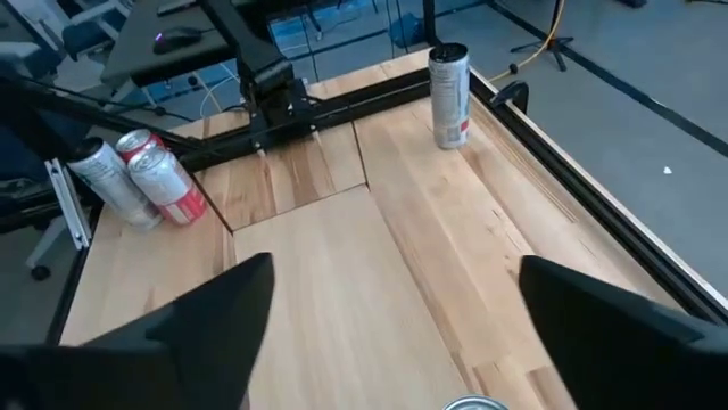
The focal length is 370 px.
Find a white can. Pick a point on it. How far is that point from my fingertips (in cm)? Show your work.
Where the fingertips would meet: pixel (406, 268), depth: about 10.9 cm
White can: pixel (160, 175), depth: about 53.2 cm
Forward = object depth - fingertip depth = 53.2 - 10.9 = 42.3 cm
Right of the fingertips: about -31.6 cm
Down from the fingertips: about -6.1 cm
Straight-line distance = sqrt(forward^2 + right^2 + down^2) = sqrt(42.3^2 + (-31.6)^2 + (-6.1)^2) = 53.2 cm
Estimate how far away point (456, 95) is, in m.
0.540
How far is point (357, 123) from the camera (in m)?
0.711
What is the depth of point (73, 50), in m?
2.647
